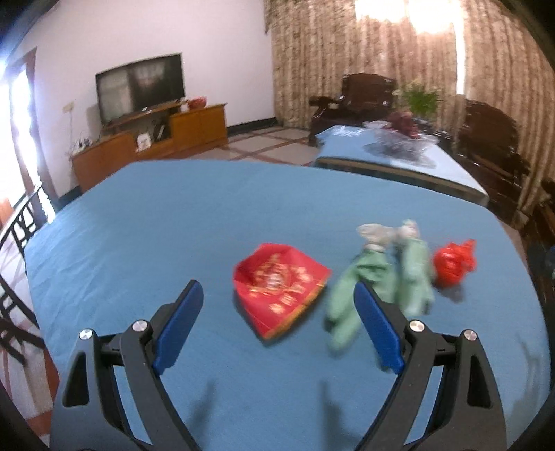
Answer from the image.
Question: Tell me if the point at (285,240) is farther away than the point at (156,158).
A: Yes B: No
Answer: B

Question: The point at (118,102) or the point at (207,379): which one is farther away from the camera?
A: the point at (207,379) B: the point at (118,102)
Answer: B

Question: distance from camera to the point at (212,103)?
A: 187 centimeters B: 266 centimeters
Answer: B

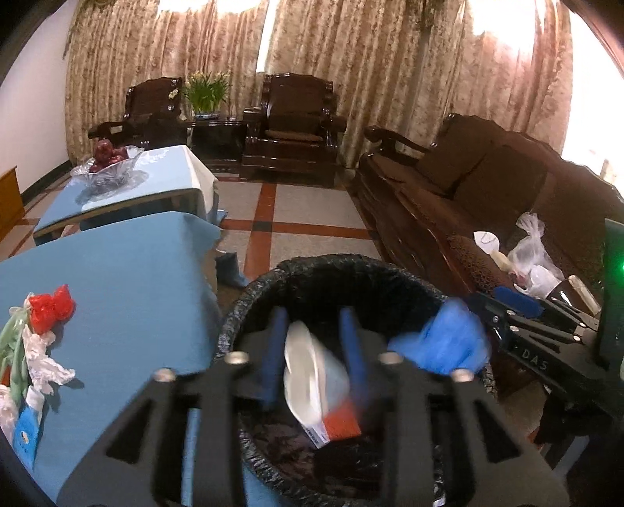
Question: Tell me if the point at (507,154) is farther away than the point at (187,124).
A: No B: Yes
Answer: A

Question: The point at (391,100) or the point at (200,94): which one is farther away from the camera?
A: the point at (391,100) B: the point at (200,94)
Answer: A

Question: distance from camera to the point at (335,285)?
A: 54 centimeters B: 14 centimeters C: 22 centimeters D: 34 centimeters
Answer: D

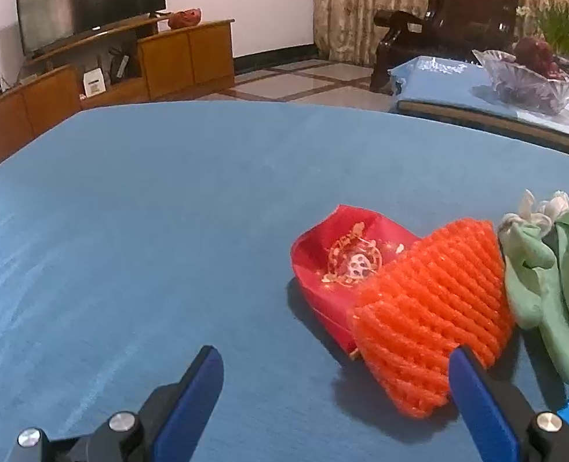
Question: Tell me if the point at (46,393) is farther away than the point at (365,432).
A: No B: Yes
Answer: B

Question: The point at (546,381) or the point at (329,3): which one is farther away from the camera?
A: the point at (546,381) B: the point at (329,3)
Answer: B

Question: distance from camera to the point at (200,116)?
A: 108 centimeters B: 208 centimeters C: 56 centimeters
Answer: C

